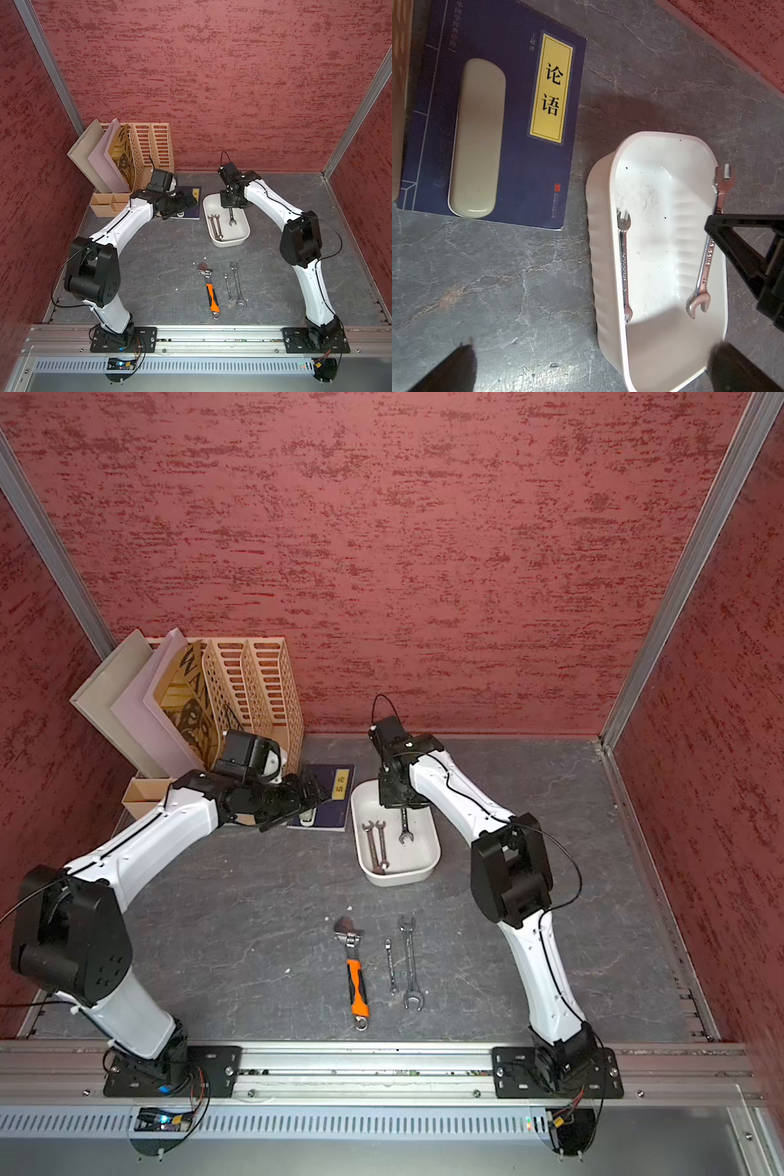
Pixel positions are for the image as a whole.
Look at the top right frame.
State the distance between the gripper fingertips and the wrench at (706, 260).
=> 213 mm
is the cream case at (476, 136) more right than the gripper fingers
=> no
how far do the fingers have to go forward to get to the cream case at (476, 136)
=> 112 mm
